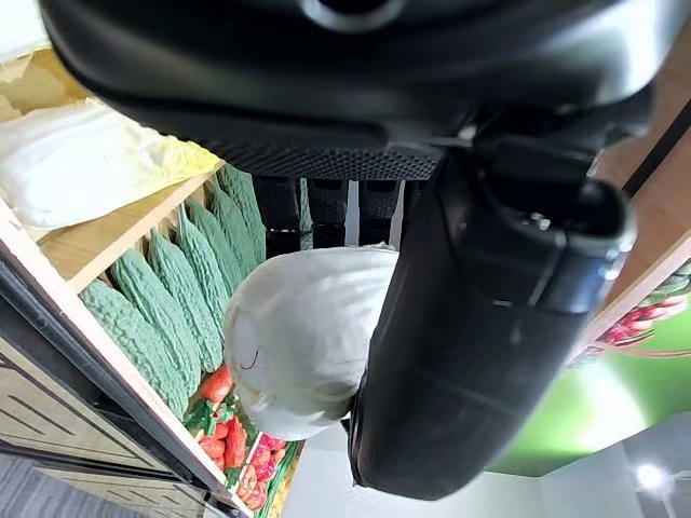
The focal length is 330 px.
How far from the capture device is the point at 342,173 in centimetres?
8.5

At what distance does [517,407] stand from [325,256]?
0.235ft

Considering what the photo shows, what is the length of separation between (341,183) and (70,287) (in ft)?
0.858

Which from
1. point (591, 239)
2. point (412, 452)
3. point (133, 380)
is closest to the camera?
point (591, 239)

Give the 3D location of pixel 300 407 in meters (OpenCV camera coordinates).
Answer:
(-0.019, 0.040, 0.098)

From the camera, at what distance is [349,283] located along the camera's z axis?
104 mm

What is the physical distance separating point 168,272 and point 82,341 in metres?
0.116

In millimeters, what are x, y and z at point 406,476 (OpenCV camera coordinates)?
(10, 47, 76)

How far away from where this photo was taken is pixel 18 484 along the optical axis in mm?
860

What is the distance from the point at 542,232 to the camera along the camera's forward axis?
44mm

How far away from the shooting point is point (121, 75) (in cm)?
4.7

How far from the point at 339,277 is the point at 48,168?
24.7 cm

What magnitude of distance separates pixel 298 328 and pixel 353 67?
71 mm

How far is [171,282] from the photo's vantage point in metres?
0.396

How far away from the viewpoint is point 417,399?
0.062 m

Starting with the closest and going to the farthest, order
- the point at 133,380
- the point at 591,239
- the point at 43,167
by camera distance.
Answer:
1. the point at 591,239
2. the point at 43,167
3. the point at 133,380

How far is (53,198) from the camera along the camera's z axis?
22.5cm

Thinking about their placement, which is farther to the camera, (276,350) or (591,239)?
(276,350)

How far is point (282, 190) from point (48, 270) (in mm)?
227

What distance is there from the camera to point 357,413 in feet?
0.276

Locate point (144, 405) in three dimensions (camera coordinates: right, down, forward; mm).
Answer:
(-280, 168, 415)

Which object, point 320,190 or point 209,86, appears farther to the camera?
point 320,190

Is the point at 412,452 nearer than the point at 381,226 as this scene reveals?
Yes
